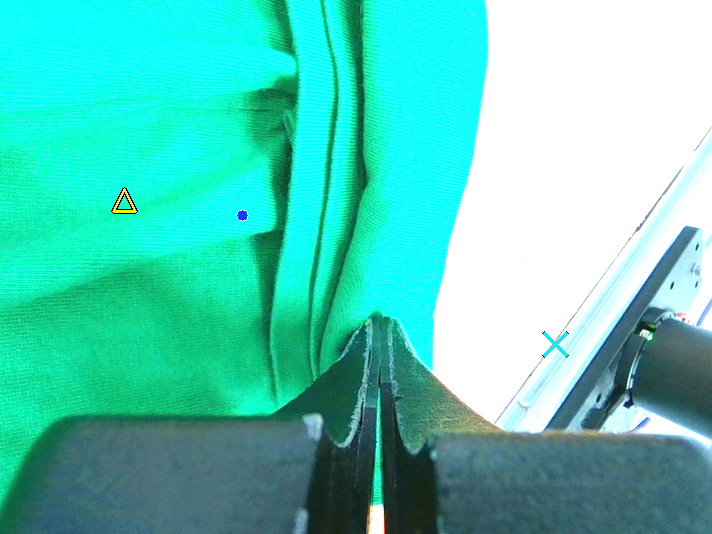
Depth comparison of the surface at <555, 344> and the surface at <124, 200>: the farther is the surface at <555, 344>.
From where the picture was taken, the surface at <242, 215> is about 113 millimeters away.
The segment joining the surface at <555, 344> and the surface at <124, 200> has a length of 265 millimeters.
